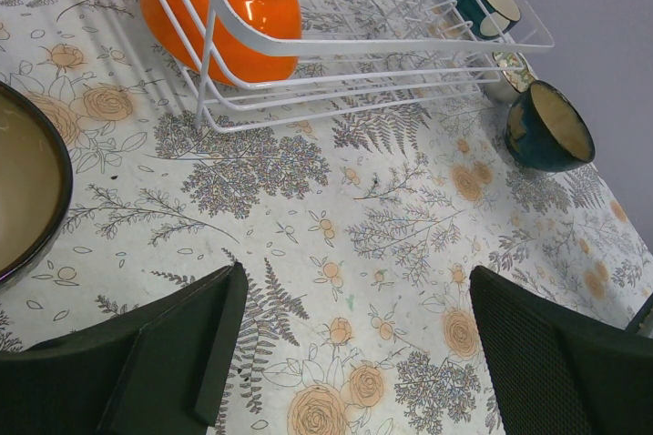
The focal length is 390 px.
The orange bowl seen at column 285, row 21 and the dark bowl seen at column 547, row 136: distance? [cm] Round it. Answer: 32 cm
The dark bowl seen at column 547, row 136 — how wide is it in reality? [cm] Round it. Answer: 11 cm
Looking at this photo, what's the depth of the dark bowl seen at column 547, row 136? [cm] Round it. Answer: 45 cm
